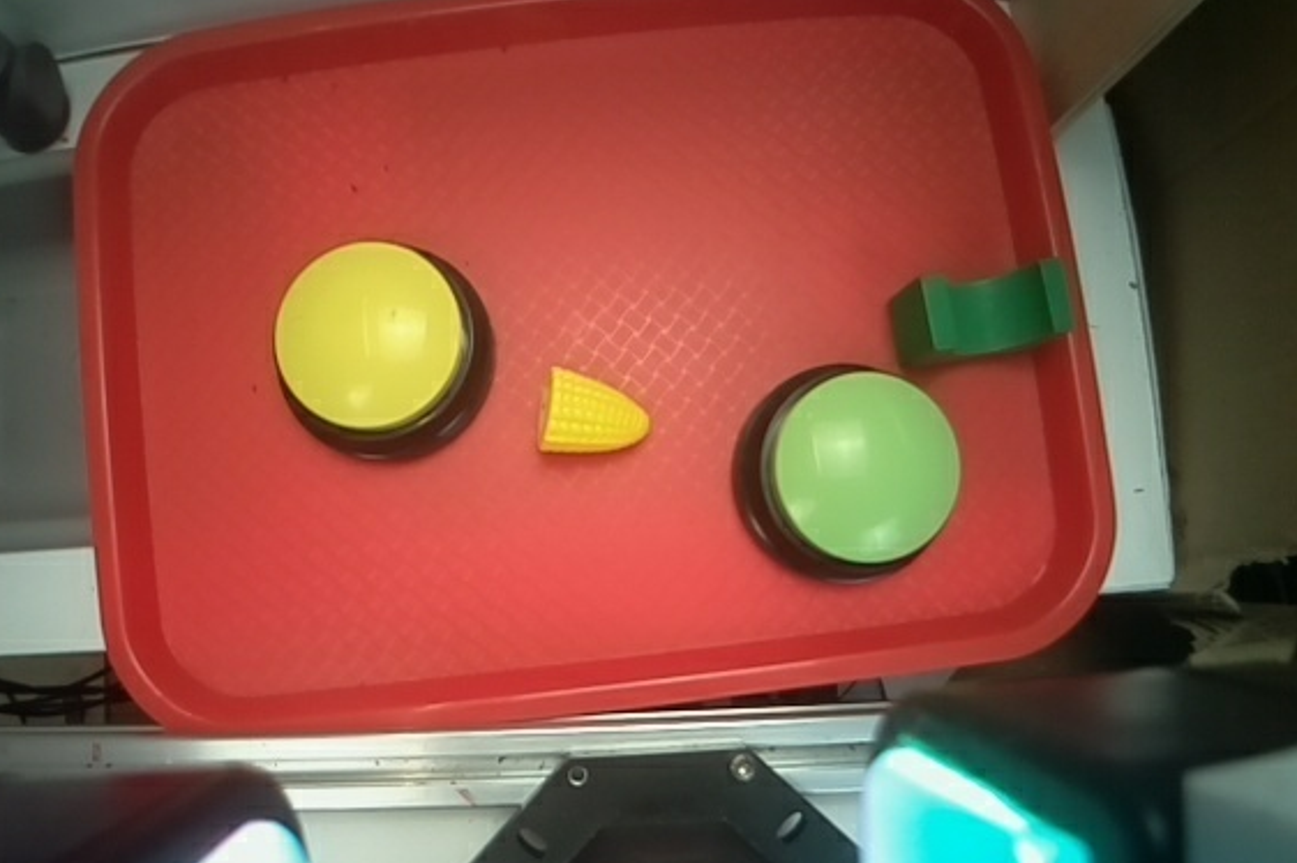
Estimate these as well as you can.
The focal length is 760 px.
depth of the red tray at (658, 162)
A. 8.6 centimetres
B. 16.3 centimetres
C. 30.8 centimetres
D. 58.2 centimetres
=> C
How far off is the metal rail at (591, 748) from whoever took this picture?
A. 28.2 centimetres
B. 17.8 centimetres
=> A
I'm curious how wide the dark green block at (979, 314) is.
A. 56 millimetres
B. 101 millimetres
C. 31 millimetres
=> C
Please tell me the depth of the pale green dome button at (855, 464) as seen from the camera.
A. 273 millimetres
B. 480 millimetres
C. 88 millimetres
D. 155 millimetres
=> A
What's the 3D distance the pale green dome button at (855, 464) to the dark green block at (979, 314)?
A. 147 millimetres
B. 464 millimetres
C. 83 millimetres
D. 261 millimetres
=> C
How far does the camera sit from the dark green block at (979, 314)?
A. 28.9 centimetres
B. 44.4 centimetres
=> A
